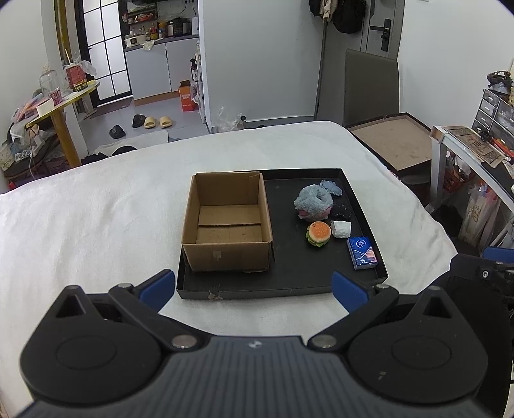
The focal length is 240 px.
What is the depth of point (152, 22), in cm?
197.5
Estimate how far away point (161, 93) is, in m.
2.402
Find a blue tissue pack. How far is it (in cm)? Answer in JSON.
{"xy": [362, 252], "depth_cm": 44.8}
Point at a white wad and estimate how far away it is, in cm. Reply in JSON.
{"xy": [341, 229], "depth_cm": 48.3}
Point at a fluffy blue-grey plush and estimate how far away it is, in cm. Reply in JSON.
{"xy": [313, 203], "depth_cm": 49.1}
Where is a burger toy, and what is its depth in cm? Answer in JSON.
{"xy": [319, 234], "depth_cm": 47.1}
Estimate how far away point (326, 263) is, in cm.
45.8
